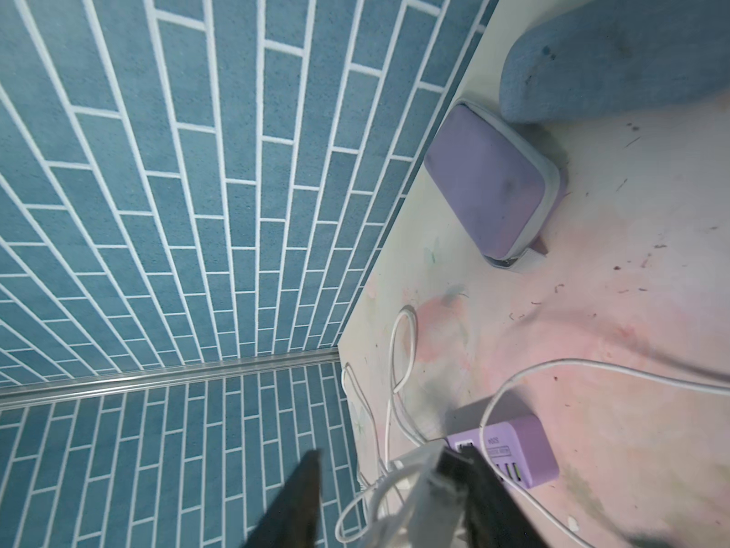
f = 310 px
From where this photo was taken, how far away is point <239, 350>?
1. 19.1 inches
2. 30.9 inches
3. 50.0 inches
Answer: 2. 30.9 inches
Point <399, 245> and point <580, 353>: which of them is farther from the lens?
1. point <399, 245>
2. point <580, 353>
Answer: 1. point <399, 245>
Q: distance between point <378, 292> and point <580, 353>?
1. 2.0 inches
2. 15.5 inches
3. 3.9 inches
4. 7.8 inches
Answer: 2. 15.5 inches
